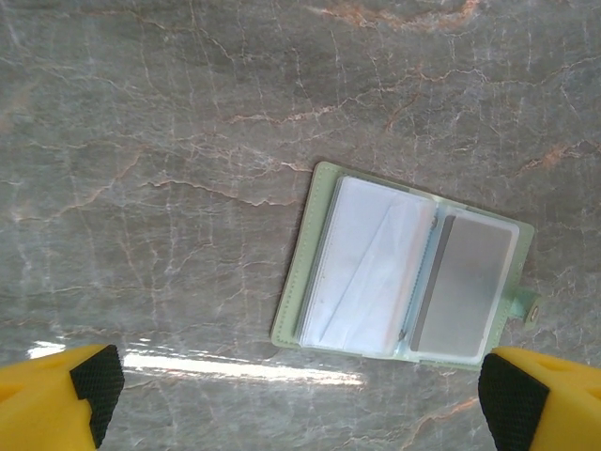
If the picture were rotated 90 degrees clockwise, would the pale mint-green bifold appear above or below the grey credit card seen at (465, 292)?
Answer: above
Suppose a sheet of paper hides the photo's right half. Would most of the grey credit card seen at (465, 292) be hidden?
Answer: yes
